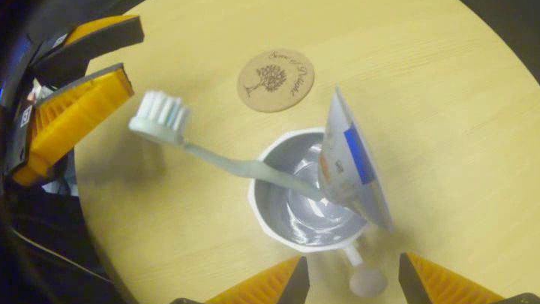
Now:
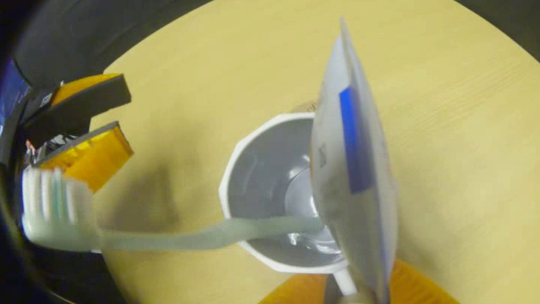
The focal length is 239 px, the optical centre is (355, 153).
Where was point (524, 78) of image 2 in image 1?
[482, 51]
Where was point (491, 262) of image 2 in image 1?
[414, 206]
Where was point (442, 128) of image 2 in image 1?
[383, 81]
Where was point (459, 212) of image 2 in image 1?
[385, 153]
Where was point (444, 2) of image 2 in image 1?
out of view
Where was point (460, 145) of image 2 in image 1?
[397, 96]
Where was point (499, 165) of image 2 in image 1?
[434, 119]
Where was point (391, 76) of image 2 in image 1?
[349, 37]
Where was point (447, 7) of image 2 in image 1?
out of view
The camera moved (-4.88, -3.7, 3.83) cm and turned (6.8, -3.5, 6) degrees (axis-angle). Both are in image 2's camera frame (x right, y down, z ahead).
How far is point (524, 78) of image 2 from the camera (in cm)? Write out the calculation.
In image 1: (482, 51)
Lens distortion: too large to triangulate
Estimated depth ≈ 25.9 cm
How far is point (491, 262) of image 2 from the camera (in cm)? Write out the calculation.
In image 1: (414, 206)
Lens distortion: too large to triangulate
Estimated depth ≈ 17.7 cm
